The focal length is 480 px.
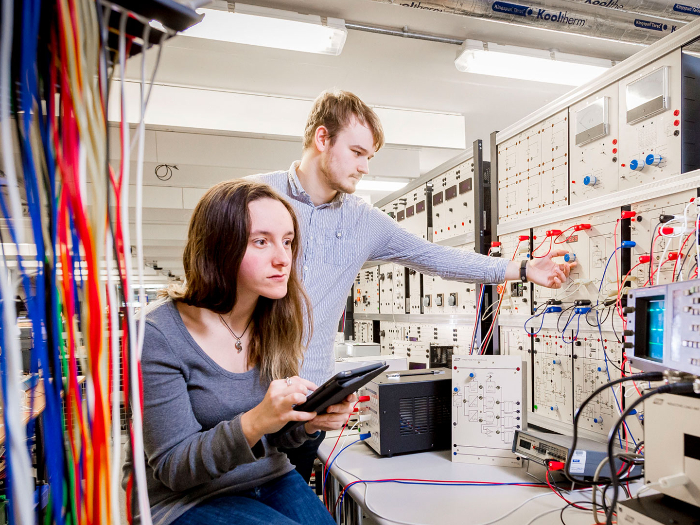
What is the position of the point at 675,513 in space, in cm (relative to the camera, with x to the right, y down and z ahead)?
(62, 48, 86)

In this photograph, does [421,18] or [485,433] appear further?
[421,18]

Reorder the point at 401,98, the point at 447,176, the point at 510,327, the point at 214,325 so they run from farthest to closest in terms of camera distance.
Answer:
the point at 401,98 → the point at 447,176 → the point at 510,327 → the point at 214,325

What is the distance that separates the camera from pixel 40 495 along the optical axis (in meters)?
0.72

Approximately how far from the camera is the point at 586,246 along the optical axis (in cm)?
177

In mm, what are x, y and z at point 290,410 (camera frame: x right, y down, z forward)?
(-118, 302, 990)

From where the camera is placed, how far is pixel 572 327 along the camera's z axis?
1827 millimetres

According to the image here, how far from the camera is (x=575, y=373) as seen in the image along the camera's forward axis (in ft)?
5.93

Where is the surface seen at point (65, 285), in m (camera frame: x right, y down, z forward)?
(-0.26, 0.02, 0.46)

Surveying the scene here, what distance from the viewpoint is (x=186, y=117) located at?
4607mm

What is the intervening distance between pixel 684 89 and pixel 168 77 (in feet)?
13.9

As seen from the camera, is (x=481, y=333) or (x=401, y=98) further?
(x=401, y=98)

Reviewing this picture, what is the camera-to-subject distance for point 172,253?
40.6ft

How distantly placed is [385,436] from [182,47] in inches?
140

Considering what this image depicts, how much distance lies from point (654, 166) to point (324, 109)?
3.88ft

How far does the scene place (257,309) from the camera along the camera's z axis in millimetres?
1377

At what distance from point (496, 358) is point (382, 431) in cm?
50

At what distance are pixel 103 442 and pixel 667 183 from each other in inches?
63.8

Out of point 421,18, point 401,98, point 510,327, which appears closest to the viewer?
point 510,327

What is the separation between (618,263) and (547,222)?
1.39ft

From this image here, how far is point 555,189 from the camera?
6.41 feet

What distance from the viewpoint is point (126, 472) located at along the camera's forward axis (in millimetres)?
1172

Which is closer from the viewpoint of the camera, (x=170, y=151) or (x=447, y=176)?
(x=447, y=176)
